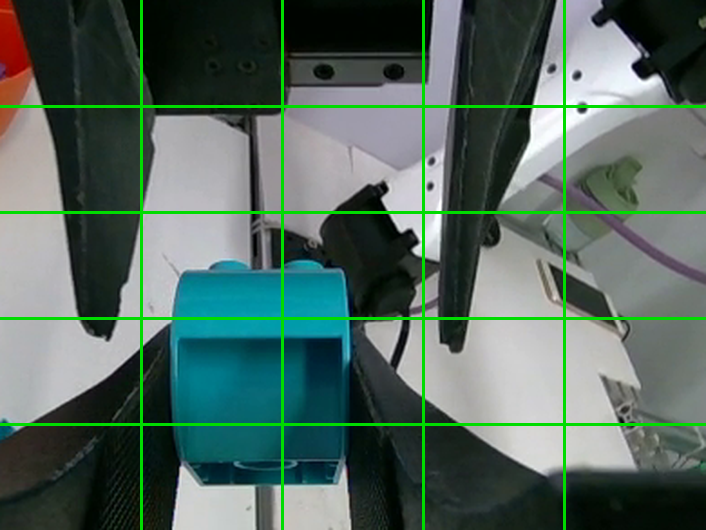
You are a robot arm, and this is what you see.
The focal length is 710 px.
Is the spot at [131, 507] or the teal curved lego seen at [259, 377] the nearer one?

The spot at [131, 507].

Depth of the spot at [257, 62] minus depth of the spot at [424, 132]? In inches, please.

-26.6 in.

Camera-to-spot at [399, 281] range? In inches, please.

20.7 in.

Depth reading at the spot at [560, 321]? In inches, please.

37.5 in.

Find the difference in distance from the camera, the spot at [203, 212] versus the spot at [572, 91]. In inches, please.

6.8 in.

